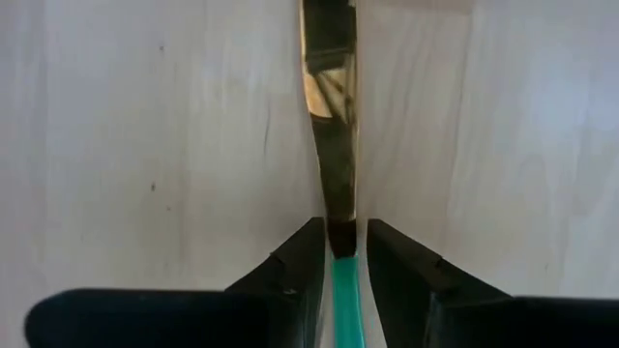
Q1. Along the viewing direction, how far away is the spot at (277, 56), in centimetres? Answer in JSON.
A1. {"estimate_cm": 10}

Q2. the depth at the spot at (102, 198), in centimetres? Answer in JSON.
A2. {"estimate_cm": 10}

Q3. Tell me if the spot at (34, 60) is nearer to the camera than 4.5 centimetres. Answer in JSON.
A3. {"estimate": false}

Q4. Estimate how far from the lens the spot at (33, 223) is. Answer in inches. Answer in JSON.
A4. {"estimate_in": 4}

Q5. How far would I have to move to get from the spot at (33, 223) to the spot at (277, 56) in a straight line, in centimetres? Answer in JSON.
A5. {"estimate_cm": 10}

